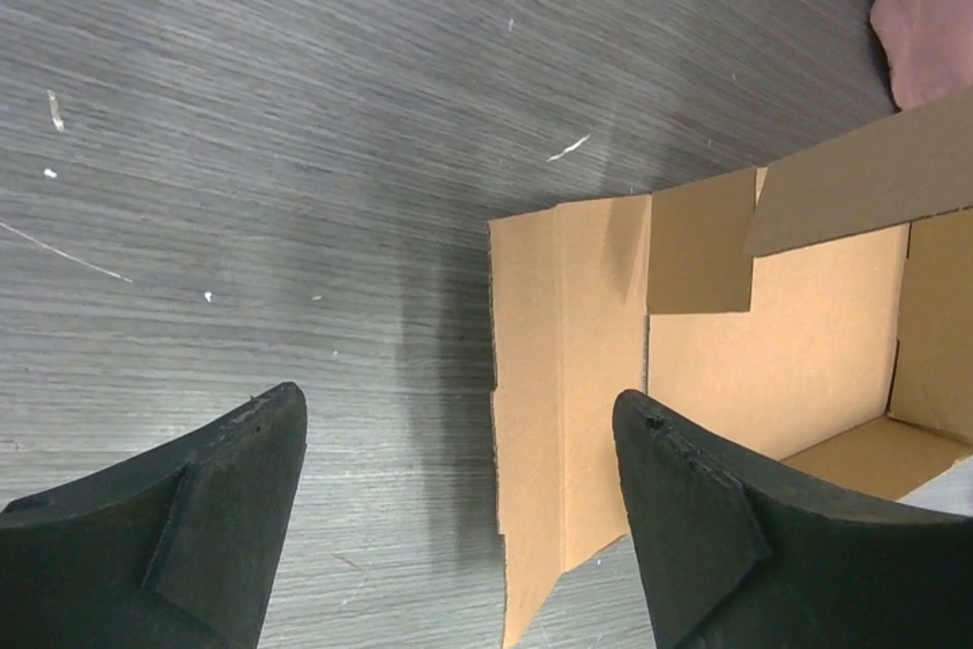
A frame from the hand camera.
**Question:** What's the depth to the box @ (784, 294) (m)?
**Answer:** 0.349m

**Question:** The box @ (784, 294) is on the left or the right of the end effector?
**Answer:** right

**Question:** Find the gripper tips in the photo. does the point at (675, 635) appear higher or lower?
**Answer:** lower

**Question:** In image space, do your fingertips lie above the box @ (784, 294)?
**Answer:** no

